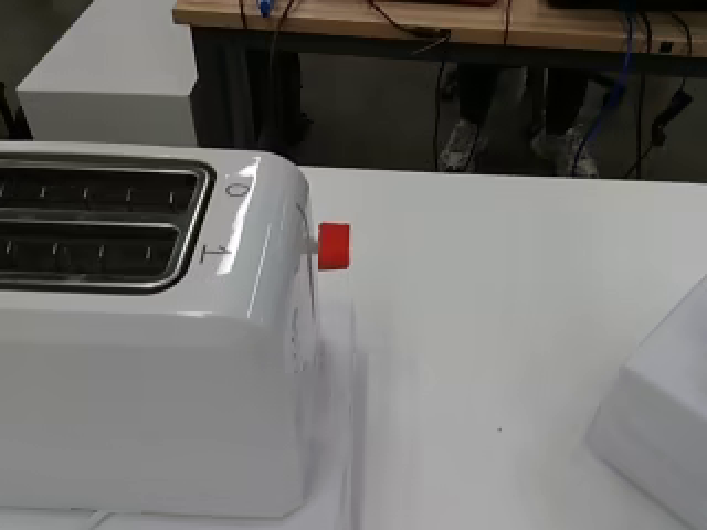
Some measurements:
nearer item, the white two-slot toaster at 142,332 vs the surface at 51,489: the white two-slot toaster at 142,332
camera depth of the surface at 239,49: 144.9 cm
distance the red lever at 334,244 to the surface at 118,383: 15.1 cm
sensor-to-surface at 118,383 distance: 34.9 cm
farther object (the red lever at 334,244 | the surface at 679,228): the surface at 679,228
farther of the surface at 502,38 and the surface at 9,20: the surface at 9,20
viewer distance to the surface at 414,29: 126.5 cm
